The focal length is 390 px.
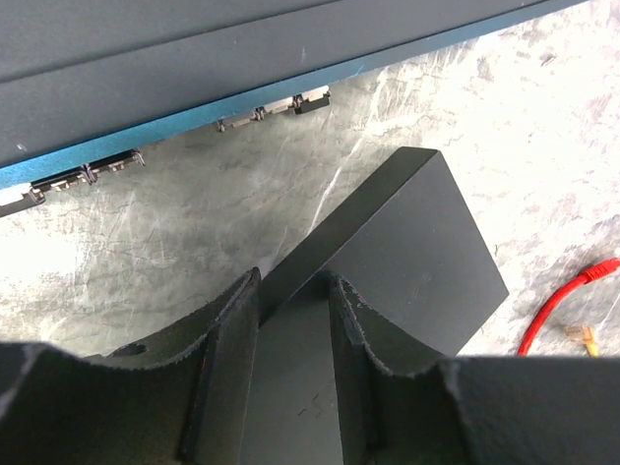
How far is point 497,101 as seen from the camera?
202 millimetres

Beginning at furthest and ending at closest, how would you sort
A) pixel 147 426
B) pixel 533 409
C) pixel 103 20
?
pixel 103 20, pixel 147 426, pixel 533 409

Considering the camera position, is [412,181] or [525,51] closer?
[412,181]

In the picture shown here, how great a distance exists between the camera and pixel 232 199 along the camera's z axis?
15.2 cm

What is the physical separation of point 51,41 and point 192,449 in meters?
0.089

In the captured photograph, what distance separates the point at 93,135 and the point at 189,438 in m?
0.070

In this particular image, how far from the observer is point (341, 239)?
154mm

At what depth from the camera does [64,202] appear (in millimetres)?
127

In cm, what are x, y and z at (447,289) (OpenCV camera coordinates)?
(6.5, 2.7, 18.3)

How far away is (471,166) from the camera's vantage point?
0.673 ft

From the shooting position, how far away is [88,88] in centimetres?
8.7

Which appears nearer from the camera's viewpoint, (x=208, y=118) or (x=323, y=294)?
(x=208, y=118)

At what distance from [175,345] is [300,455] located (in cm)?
12.0

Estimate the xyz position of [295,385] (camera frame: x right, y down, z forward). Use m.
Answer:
(-0.006, 0.063, 0.157)

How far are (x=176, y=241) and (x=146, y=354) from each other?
0.264ft

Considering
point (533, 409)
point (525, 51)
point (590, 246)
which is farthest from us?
point (590, 246)

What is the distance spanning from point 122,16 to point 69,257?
8.3 centimetres

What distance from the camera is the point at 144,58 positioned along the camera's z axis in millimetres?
90

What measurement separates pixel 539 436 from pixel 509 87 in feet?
0.707

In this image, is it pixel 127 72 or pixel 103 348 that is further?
pixel 103 348

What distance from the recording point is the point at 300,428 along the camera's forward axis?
16.4cm

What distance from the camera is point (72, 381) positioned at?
0.128 ft

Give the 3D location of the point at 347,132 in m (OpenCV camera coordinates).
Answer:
(0.016, -0.043, 0.167)
